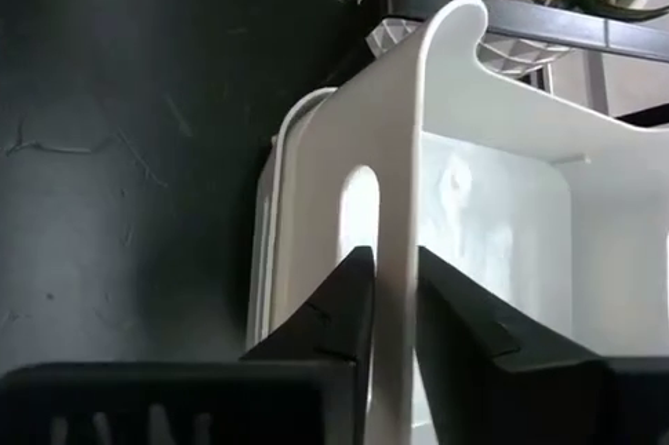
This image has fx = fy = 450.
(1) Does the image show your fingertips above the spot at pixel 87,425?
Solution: Yes.
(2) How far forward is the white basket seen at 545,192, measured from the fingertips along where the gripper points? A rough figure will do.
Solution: Close to 14 cm.
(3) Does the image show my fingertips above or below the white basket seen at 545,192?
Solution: The fingertips appear below the white basket seen at 545,192 in the image.
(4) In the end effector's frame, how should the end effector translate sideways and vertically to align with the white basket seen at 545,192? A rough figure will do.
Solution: Move 9 cm right and 3 cm down.
